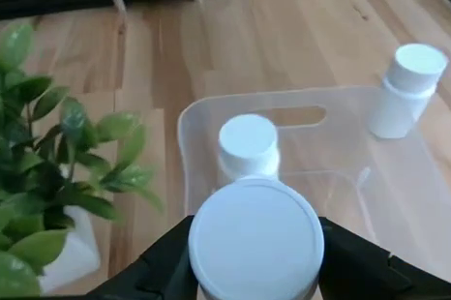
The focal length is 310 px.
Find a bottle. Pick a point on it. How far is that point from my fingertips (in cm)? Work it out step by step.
Where the fingertips would meet: at (261, 227), depth ~ 10.9 cm
Bottle: at (417, 67), depth ~ 22.3 cm
Ahead = object depth - fingertip depth = 22.3 - 10.9 = 11.4 cm
Right of the fingertips ~ 12.4 cm
Down from the fingertips ~ -9.6 cm
Distance = sqrt(ahead**2 + right**2 + down**2) = sqrt(11.4**2 + 12.4**2 + (-9.6)**2) = 19.4 cm
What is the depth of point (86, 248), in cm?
19.1
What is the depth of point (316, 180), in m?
0.258
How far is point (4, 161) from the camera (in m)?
0.143
